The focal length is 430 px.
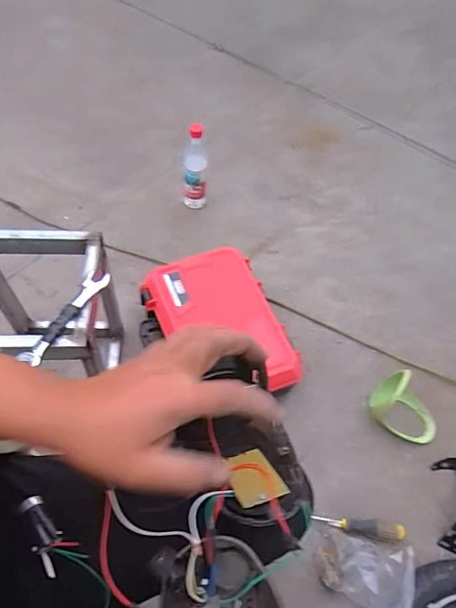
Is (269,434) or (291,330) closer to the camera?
(269,434)

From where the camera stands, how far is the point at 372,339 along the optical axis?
1.09 meters

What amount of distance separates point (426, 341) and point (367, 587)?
61.7cm

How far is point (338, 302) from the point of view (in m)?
1.15

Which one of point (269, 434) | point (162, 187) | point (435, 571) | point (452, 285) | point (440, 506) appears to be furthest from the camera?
point (162, 187)

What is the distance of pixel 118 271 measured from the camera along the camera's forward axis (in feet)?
3.77

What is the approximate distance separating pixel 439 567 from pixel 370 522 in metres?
0.13

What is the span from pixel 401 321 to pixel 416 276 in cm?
18.2

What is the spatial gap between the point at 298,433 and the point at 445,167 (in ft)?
3.89

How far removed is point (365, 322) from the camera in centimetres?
111.4

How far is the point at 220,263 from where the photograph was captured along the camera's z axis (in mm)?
1040

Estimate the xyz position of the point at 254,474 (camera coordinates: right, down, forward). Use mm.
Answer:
(22, 145, 358)

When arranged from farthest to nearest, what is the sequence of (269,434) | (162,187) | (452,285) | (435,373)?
1. (162,187)
2. (452,285)
3. (435,373)
4. (269,434)

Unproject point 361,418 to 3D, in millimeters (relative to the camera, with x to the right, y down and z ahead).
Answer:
(297, 257, 961)

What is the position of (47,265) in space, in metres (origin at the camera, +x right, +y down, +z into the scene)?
(-0.455, -0.097, 1.083)

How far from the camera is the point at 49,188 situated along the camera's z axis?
1325 mm

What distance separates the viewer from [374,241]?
1307 mm

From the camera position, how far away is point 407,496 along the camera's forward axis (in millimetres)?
853

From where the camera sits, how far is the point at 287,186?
1.42 meters

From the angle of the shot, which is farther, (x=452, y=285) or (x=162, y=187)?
(x=162, y=187)

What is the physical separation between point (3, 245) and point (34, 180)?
65.5cm

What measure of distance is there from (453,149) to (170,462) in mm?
1767

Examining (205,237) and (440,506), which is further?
(205,237)
